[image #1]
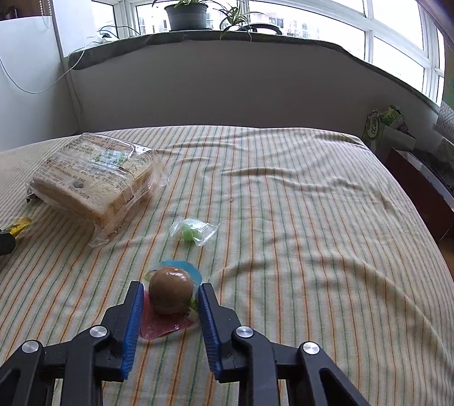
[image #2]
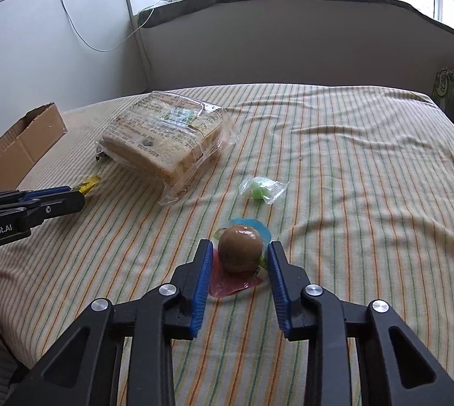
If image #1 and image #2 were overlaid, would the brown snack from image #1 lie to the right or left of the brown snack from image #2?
left
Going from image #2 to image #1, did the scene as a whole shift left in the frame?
yes
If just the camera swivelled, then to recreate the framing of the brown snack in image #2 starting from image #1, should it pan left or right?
left
